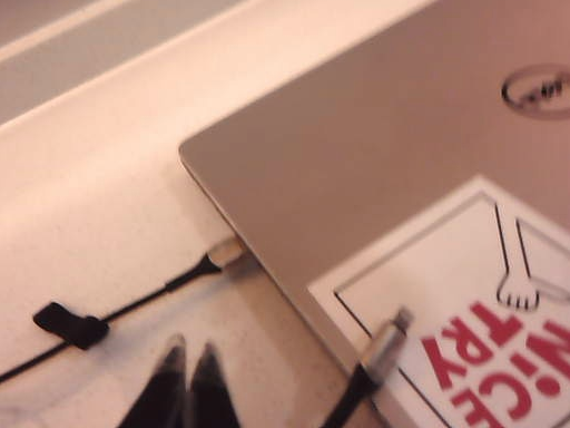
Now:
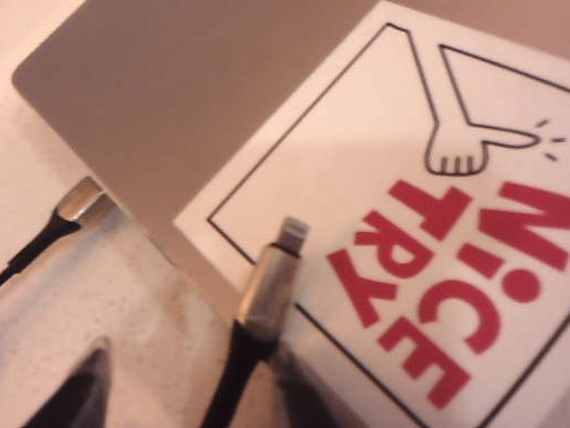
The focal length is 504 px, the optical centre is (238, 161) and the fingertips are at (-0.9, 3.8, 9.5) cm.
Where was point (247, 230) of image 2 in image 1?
[364, 307]
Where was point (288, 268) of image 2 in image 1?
[398, 340]
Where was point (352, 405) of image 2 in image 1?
out of view
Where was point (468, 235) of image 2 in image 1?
[518, 348]
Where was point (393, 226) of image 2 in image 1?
[469, 330]
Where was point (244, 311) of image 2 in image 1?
[367, 361]
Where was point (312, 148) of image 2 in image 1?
[417, 264]
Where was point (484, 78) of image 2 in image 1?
[544, 250]
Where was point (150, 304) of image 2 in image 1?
[267, 342]
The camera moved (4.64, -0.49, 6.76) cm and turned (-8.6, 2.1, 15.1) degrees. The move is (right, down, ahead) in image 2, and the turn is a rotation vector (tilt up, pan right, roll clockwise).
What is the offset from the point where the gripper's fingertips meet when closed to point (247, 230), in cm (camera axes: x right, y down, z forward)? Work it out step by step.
In image 1: (364, 307)
Lens distortion: small
With the camera's turn undone = (364, 307) rotated by (8.6, -2.1, -15.1) degrees = (364, 194)
Parallax in x = 364 − 247 = 117 px
Pixels from centre = 364 − 238 = 126 px
Depth = (focal length × move right − pixels from centre × move ahead) / parallax = (504 × 4.64 − 126 × 6.76) / 117 = (2338.56 − 851.76) / 117 = 1486.8 / 117 = 12.7 cm
Right of the camera = (x − centre x) × depth / focal length = (247 − 238) × 12.7 / 504 = 0.2 cm
Down from the camera = (y − centre y) × depth / focal length = (230 − 161) × 12.7 / 504 = 1.7 cm
From the fingertips = (right, down, depth) − fingertips = (0.2, 1.7, 12.7) − (-0.9, 3.8, 9.5) = (1.1, -2.1, 3.2) cm
Between the fingers? no
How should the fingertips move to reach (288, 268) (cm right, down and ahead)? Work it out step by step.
In image 1: (398, 340)
Lens distortion: small
With the camera's turn undone = (398, 340) rotated by (8.6, -2.1, -15.1) degrees = (402, 215)
Parallax in x = 402 − 288 = 114 px
Pixels from centre = 402 − 238 = 164 px
Depth = (focal length × move right − pixels from centre × move ahead) / parallax = (504 × 4.64 − 164 × 6.76) / 114 = (2338.56 − 1108.64) / 114 = 1229.92 / 114 = 10.8 cm
Right of the camera = (x − centre x) × depth / focal length = (288 − 238) × 10.8 / 504 = 1.1 cm
Down from the camera = (y − centre y) × depth / focal length = (268 − 161) × 10.8 / 504 = 2.3 cm
From the fingertips = (right, down, depth) − fingertips = (1.1, 2.3, 10.8) − (-0.9, 3.8, 9.5) = (2.0, -1.5, 1.3) cm
Between the fingers? no
